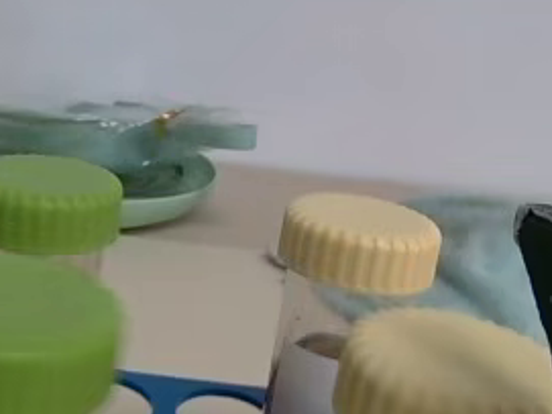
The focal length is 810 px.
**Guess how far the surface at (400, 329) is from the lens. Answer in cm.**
Approx. 12.5 cm

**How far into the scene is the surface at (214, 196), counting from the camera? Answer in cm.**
Approx. 57.3 cm

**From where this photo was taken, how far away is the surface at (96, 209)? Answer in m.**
Approx. 0.162 m

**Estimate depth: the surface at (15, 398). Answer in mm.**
Approx. 100 mm

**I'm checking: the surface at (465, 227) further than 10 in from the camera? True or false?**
True

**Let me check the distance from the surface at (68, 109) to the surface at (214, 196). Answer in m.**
Approx. 0.121 m

